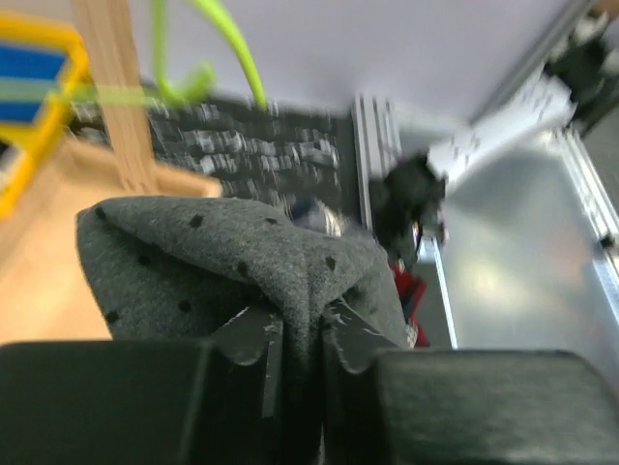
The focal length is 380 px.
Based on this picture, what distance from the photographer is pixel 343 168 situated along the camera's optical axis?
71.0 cm

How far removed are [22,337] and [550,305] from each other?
811mm

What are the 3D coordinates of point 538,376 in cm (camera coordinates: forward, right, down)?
(3.3, 2.0, 1.2)

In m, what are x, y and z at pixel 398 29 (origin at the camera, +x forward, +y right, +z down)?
(0.665, 0.157, -0.367)

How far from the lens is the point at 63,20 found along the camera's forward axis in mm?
651

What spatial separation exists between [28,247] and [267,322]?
0.53 metres

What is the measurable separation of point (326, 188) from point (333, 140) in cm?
11.9

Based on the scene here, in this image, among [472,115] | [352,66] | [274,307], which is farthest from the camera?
[472,115]

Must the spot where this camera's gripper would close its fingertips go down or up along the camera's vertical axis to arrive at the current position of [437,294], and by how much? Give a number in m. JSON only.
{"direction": "down", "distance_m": 0.080}

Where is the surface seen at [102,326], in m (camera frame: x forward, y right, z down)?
(0.467, -0.261, 0.113)

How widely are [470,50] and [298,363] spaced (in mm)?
779

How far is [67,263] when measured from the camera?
19.49 inches

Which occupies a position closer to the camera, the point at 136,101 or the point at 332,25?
the point at 136,101

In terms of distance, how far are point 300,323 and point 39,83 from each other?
708 millimetres

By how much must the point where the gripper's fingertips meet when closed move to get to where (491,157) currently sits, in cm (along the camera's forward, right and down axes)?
(35.9, 24.7, -12.6)

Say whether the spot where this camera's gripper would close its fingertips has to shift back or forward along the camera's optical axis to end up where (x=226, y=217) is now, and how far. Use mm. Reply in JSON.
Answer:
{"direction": "back", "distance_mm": 24}

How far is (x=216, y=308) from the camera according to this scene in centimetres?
13.2

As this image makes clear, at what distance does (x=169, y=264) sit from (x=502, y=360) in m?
0.13

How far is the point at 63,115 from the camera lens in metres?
0.58

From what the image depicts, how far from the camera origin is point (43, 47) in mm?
633

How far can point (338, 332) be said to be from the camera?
0.290ft

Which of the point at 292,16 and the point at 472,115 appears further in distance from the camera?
the point at 472,115

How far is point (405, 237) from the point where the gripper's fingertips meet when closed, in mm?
470

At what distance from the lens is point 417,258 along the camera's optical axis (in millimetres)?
599

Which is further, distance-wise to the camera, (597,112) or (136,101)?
(597,112)

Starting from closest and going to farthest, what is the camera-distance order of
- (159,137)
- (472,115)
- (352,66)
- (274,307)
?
1. (274,307)
2. (159,137)
3. (352,66)
4. (472,115)

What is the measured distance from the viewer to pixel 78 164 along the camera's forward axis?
552 mm
